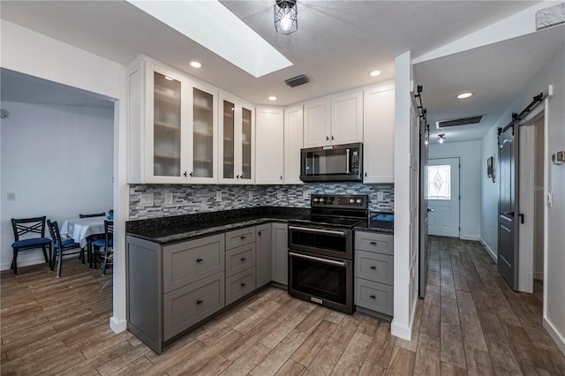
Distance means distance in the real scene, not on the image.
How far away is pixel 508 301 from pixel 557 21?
2754mm

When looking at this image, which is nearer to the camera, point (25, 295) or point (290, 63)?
point (290, 63)

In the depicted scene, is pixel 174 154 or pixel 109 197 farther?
pixel 109 197

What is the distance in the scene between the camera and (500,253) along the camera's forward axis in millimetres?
3518

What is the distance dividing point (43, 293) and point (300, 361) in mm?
3290

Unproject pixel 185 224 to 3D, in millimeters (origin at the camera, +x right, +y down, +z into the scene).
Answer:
(-1086, 411, 2662)

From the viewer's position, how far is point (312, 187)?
3.44 m

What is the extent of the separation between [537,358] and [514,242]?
5.48ft

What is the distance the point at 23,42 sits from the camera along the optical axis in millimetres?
1689

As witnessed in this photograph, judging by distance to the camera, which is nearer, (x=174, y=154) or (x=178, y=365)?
(x=178, y=365)

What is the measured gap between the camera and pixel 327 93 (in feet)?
9.57

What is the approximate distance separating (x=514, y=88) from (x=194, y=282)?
4009mm

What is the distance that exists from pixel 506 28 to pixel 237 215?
3.21 meters

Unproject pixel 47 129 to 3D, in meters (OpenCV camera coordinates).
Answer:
(-4.14, -1.03, 4.17)

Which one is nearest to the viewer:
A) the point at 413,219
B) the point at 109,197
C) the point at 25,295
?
the point at 413,219

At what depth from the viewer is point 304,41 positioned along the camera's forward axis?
1.89 meters

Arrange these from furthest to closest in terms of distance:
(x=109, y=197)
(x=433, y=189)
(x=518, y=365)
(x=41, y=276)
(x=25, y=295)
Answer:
(x=433, y=189), (x=109, y=197), (x=41, y=276), (x=25, y=295), (x=518, y=365)

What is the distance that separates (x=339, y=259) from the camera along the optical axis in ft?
7.98

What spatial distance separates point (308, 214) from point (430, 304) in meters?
1.73

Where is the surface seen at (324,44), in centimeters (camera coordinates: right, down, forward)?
(34, -117, 193)

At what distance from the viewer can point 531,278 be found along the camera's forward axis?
290 centimetres

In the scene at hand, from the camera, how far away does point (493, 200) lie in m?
4.31

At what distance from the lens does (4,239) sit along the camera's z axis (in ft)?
12.4
